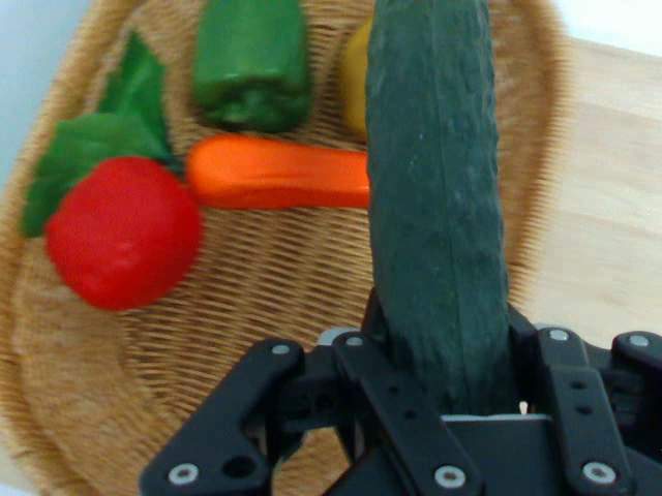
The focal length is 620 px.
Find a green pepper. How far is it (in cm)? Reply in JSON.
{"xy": [250, 62], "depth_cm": 34.4}
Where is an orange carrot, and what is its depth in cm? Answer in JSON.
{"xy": [274, 172], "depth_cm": 35.2}
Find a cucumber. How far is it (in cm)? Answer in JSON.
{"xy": [434, 186], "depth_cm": 15.3}
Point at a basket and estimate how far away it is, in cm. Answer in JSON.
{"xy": [260, 300], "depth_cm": 36.5}
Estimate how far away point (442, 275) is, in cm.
15.0
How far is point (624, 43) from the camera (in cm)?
40.4
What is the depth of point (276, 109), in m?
0.36
